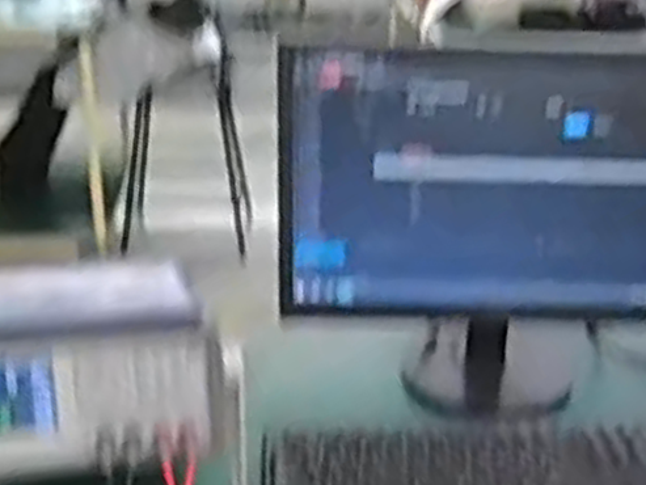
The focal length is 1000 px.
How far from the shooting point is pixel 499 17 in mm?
2763

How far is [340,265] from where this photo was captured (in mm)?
979

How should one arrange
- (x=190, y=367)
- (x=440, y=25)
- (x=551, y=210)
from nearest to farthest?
(x=190, y=367)
(x=551, y=210)
(x=440, y=25)

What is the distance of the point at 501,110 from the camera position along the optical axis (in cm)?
93.7

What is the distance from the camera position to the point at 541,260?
988mm

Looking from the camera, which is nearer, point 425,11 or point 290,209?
point 290,209

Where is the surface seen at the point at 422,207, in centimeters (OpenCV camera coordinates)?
(9.8, -3.3, 97.7)

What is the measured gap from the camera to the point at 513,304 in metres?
1.00

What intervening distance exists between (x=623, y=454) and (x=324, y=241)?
1.133 feet

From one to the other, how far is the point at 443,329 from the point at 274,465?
0.35m

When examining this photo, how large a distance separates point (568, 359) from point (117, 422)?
1.892ft

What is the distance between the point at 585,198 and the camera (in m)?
0.97

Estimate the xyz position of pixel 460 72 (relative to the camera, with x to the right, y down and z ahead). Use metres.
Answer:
(0.126, -0.154, 0.925)

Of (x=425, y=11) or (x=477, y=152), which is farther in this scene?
(x=425, y=11)

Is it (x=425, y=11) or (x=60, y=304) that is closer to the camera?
(x=60, y=304)

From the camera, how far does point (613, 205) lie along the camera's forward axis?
96.5 centimetres

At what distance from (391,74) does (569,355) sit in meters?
0.40

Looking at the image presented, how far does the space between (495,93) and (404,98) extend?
86mm

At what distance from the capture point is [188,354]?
732mm

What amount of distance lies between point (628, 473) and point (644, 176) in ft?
0.95

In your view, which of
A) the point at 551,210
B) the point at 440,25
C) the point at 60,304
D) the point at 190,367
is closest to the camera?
the point at 190,367

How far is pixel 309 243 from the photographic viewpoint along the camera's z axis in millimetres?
969

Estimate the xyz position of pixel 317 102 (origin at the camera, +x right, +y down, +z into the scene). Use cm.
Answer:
(-0.4, -12.7, 93.6)
